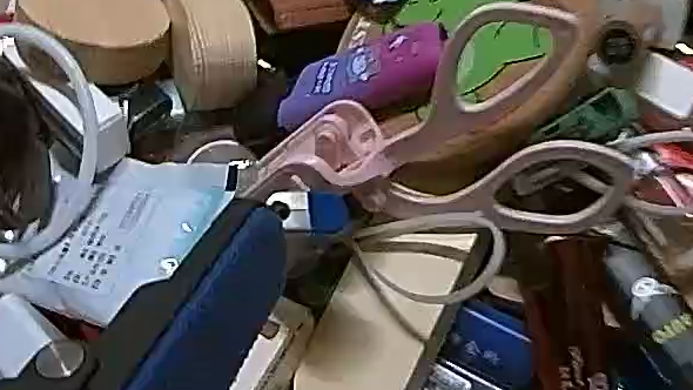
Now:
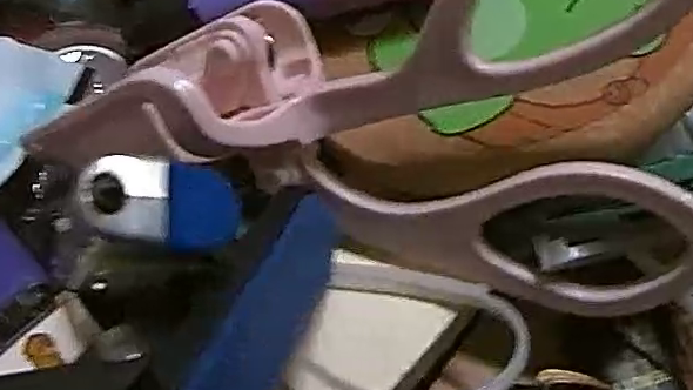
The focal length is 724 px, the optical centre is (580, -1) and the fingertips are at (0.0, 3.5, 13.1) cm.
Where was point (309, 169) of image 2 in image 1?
[389, 190]
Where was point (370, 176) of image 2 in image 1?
[423, 181]
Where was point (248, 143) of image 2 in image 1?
[354, 183]
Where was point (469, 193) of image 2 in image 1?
[481, 178]
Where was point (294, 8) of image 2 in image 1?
[355, 102]
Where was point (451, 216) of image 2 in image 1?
[475, 194]
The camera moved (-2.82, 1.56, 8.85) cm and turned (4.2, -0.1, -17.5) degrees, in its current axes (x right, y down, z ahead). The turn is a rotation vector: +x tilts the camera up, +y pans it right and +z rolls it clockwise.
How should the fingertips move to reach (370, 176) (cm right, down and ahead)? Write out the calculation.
Match in image 1: (423, 181)
Lens distortion: too large to triangulate
Depth ~ 11.6 cm
Right of the camera ~ -3.5 cm
Down from the camera ~ 3.0 cm
From the fingertips = (right, down, depth) - fingertips = (-3.5, 3.0, 11.6) - (0.0, 3.5, 13.1) = (-3.5, -0.5, -1.5) cm
Between the fingers? maybe
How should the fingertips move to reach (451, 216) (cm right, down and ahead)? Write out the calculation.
Match in image 1: (475, 194)
Lens distortion: too large to triangulate
Depth ~ 11.1 cm
Right of the camera ~ -2.1 cm
Down from the camera ~ 3.5 cm
From the fingertips = (right, down, depth) - fingertips = (-2.1, 3.5, 11.1) - (0.0, 3.5, 13.1) = (-2.1, 0.0, -2.0) cm
Between the fingers? maybe
